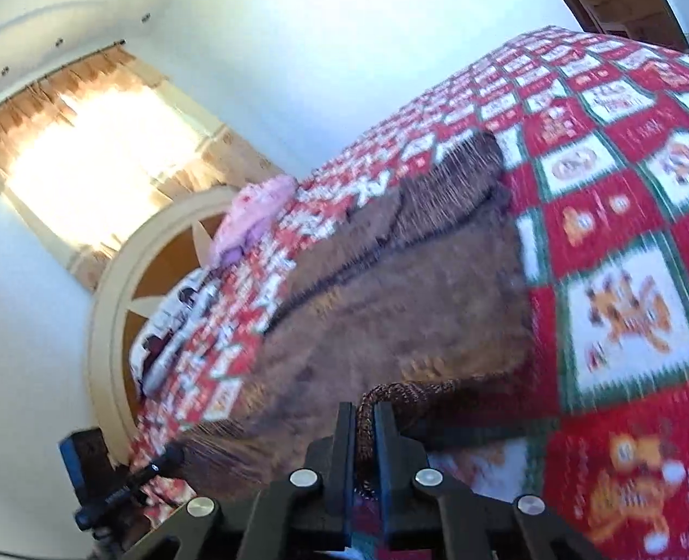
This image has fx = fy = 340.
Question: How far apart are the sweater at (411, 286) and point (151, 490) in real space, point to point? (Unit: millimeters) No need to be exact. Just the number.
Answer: 727

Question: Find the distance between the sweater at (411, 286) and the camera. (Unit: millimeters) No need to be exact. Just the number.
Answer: 322

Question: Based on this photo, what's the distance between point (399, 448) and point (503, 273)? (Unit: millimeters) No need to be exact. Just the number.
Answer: 189

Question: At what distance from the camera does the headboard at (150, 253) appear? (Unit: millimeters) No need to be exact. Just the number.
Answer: 1541

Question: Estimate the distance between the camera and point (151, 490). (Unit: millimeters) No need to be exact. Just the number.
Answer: 557

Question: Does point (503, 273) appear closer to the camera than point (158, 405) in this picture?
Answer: Yes

